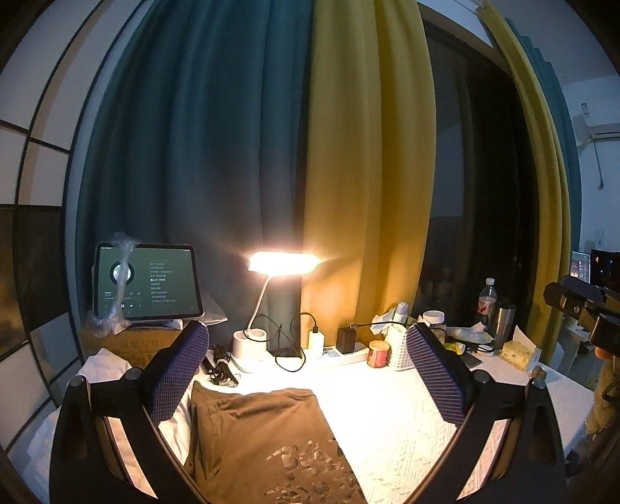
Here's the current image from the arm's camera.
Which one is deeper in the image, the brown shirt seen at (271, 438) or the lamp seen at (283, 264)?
The lamp.

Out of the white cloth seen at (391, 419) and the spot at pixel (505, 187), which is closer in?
The white cloth seen at (391, 419).

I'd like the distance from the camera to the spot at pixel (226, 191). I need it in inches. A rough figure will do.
20 in.

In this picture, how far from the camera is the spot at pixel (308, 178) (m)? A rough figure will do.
0.55 m.

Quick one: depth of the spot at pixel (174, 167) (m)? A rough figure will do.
0.47 m.

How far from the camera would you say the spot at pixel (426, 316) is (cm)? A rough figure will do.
58 cm.

